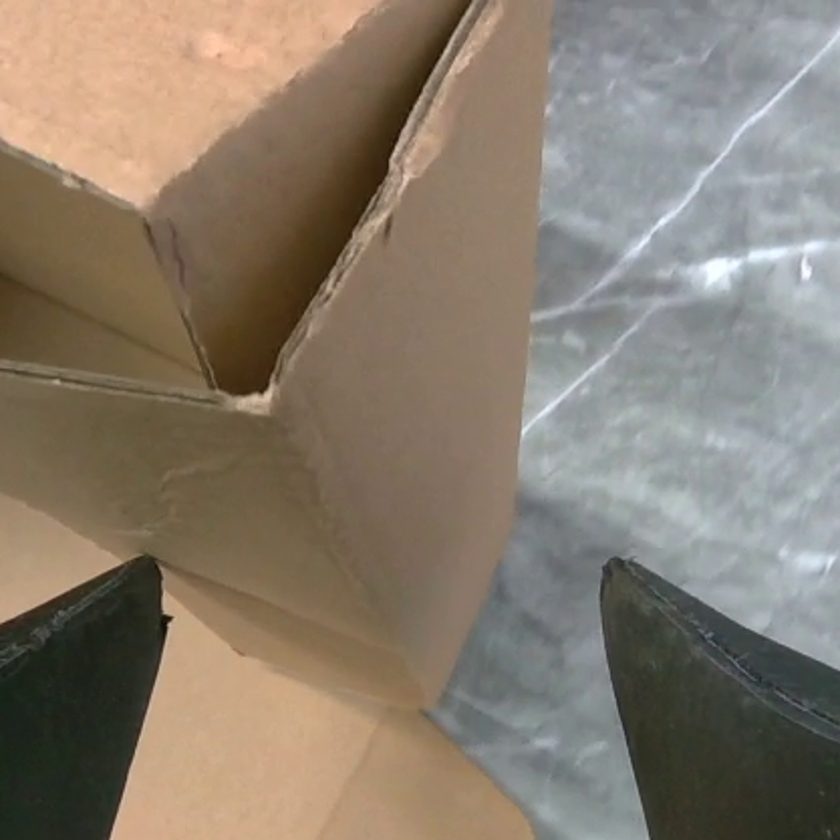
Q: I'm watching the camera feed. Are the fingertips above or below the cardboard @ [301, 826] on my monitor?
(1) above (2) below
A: 1
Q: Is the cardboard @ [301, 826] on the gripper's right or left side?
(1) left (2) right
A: 1
